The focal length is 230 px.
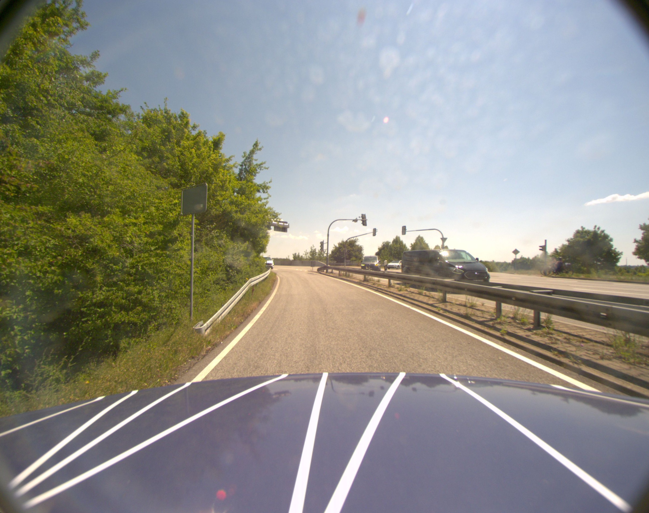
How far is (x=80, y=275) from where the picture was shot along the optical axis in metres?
3.35

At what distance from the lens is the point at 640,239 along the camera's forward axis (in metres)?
23.2

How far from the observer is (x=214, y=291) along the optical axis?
9343 mm

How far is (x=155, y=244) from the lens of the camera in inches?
215

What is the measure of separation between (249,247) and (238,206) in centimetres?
252

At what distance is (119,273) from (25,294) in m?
1.18

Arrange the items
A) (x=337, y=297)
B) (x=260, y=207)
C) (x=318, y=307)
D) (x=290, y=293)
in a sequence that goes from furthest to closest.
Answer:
(x=260, y=207) → (x=290, y=293) → (x=337, y=297) → (x=318, y=307)

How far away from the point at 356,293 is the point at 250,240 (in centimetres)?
785

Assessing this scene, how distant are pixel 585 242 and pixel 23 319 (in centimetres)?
5801

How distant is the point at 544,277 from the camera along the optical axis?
735 inches

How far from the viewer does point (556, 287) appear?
477 inches

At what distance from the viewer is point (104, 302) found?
373 centimetres

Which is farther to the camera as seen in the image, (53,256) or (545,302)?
(545,302)

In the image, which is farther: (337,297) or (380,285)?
(380,285)

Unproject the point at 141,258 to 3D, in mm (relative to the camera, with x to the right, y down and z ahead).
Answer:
(-3665, -17, 4535)

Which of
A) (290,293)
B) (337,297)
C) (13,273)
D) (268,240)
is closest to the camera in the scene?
(13,273)

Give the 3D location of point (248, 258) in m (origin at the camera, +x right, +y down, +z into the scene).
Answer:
(-4.83, -0.03, 14.20)

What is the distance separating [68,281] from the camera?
11.3ft

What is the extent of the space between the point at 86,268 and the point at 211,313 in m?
3.16

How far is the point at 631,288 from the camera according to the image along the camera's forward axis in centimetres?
1195

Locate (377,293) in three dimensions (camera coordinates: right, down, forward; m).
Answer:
(2.32, 1.53, 10.20)

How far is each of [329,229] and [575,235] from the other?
44063 mm

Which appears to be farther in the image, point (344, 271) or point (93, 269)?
point (344, 271)
